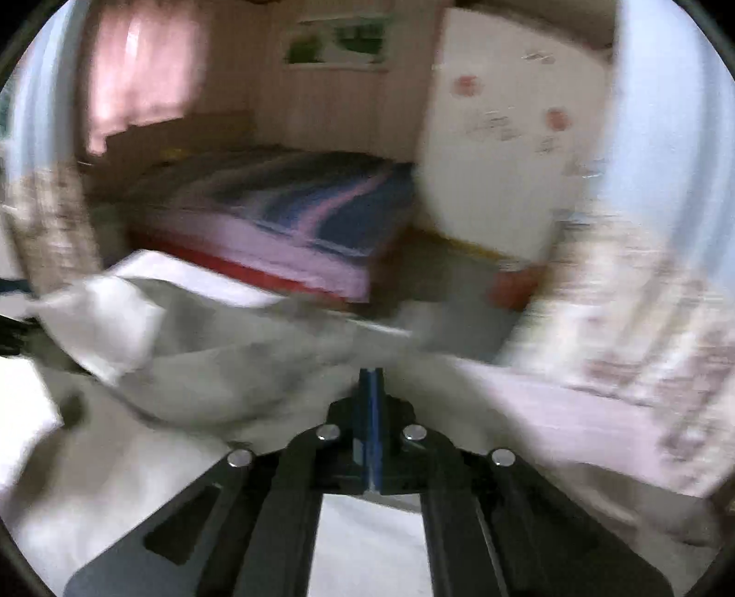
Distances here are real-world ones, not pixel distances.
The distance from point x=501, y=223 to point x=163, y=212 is 2.54 meters.
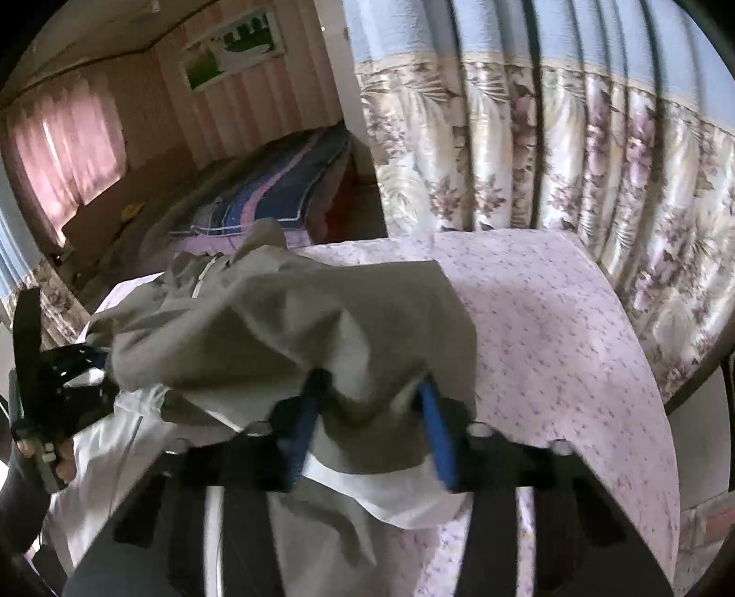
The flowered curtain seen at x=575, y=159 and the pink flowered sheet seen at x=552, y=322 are 0.23 meters apart.
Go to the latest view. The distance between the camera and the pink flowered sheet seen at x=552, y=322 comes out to 0.23 meters.
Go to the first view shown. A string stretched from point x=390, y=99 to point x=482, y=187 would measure 1.35 meters.
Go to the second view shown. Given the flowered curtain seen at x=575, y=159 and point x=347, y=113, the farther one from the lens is point x=347, y=113.
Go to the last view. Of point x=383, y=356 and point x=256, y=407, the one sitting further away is point x=256, y=407.
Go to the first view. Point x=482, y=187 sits 2.09 meters from the camera.
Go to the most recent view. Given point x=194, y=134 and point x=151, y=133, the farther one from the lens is point x=194, y=134.
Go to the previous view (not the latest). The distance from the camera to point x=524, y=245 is 2.22 meters.
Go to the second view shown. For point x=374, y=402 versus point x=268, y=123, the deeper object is point x=268, y=123.
